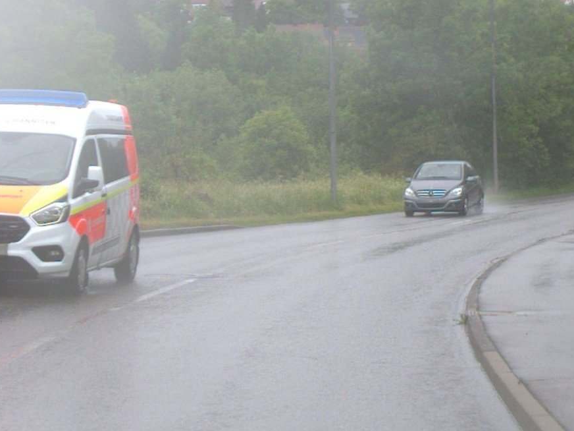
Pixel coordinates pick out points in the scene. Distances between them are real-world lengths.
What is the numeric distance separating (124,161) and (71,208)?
5.84 feet

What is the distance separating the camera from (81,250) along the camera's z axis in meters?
26.0

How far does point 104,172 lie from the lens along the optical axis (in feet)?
87.8

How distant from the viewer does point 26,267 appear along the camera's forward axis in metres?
26.0

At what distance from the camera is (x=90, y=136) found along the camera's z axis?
27.3 meters

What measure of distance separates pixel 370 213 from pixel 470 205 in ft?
9.88

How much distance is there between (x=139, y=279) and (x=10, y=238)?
2354 mm

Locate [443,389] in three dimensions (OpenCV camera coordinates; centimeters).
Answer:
(114, 126, 1648)

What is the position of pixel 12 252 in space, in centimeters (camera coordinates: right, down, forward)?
(-315, 43, 2581)

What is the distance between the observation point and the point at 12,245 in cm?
2565

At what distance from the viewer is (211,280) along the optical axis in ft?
97.5

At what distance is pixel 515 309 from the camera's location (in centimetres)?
2430

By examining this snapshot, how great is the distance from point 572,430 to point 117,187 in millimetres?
14425

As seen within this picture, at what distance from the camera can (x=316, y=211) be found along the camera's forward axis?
6133cm

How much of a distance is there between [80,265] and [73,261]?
4.1 inches

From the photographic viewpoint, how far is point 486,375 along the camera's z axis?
17243 mm

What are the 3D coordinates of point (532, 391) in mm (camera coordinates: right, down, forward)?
(1648, 1175, 15275)
